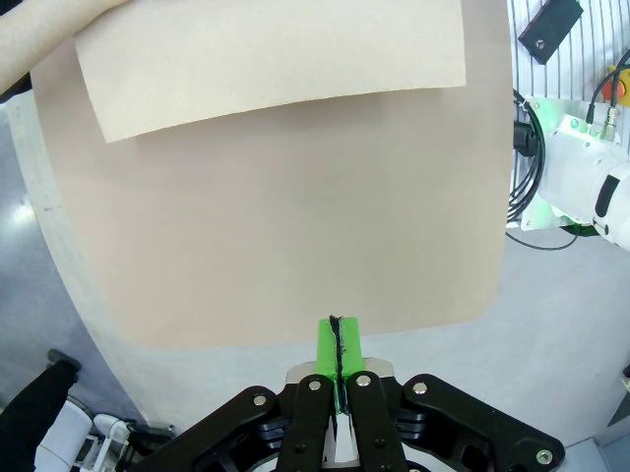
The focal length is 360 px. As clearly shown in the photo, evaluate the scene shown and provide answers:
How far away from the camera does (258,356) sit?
5.638 ft

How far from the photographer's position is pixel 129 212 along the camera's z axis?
0.421 metres

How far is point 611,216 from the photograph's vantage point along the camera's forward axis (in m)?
0.341

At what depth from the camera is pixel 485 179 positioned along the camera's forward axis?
0.393 m

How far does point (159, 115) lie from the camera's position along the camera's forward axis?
26.6cm

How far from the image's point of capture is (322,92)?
0.259 meters

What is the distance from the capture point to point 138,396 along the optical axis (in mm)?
1963

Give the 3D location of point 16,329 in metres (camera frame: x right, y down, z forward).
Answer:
(-2.048, 0.627, 1.792)

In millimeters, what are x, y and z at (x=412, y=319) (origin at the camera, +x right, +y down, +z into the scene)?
(145, 114, 489)

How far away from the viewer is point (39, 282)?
158.7 cm

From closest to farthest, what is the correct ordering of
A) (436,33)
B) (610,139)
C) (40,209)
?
(436,33), (610,139), (40,209)

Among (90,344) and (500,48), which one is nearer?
(500,48)

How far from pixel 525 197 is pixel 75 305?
2.050m

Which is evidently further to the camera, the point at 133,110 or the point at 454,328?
the point at 454,328

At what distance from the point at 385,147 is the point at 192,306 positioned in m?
0.340

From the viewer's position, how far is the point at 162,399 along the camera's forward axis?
76.80 inches

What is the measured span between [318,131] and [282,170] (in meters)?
0.061

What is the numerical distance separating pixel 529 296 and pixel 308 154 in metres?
1.536

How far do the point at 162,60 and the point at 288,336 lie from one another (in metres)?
0.398

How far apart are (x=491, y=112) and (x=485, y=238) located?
164 mm

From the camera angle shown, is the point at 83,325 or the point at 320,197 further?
the point at 83,325

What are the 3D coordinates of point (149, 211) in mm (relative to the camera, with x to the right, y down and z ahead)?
(-207, -35, 421)

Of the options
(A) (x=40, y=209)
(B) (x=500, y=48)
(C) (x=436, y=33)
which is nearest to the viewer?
(C) (x=436, y=33)
